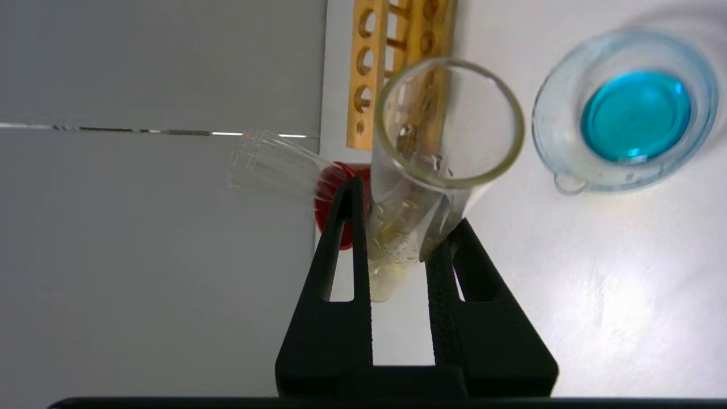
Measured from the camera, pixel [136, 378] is forty-five centimetres away.
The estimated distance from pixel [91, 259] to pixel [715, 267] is fifty-three centimetres.
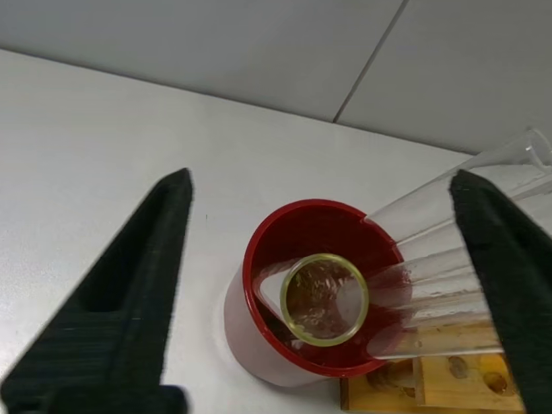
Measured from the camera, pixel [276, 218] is twenty centimetres away.
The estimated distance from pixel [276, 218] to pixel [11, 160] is nineteen centimetres.
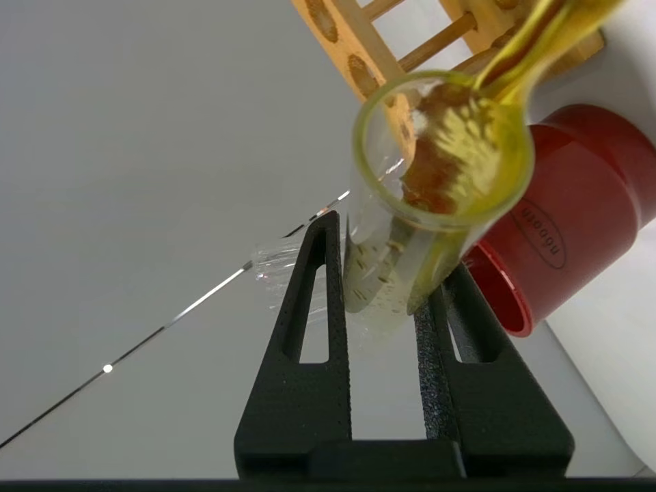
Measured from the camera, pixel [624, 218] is eighteen centimetres away.
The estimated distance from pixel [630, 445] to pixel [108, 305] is fifty-three centimetres.
